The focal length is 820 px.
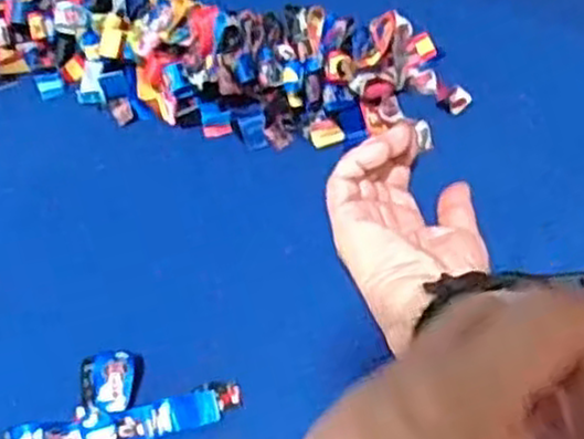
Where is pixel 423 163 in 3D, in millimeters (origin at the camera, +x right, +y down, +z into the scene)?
(97, -41, 594)

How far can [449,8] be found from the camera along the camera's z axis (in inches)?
27.86

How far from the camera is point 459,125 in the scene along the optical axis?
61.2 centimetres

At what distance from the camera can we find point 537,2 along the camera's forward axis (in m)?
0.684

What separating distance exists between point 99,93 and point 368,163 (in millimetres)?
272

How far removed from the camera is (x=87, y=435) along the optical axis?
471 millimetres

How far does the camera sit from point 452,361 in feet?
0.677

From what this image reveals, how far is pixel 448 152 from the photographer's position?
1.972ft

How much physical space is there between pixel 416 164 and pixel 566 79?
0.144m

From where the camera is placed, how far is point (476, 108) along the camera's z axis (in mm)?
618

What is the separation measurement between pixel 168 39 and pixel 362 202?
27.1cm

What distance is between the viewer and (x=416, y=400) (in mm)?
202

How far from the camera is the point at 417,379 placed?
20.5 cm

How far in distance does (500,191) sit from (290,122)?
16.6 cm

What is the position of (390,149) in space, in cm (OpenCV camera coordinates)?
(6.2, -4.3, 50.9)

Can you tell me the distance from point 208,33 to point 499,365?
505 mm

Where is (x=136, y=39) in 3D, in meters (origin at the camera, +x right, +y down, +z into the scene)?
(-0.117, -0.138, 0.656)
